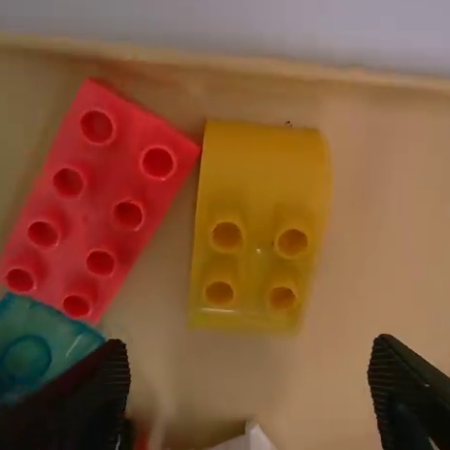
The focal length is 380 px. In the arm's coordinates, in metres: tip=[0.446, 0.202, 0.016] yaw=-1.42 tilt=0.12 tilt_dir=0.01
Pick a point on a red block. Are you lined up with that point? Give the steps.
Red block: pixel (97, 203)
Going straight down, the gripper lands at: (249, 324)
Gap right in the image: about -0.039 m
Gap up in the image: about 0.036 m
Image right, in the arm's axes = (cos(yaw), sin(yaw)) = (cos(-1.42), sin(-1.42)) = (0.150, -0.989)
Image up, in the arm's axes = (-sin(yaw), cos(yaw)) = (0.989, 0.150)
Move = gap right * image right + gap up * image up = -0.039 * (0.150, -0.989) + 0.036 * (0.989, 0.150) = (0.030, 0.044) m
Target = tip + move = (0.446, 0.202) + (0.030, 0.044) = (0.476, 0.246) m
Length of the move = sqrt(0.030^2 + 0.044^2) = 0.053 m
Lined up (within 0.02 m)? 0.053 >= 0.02, so no
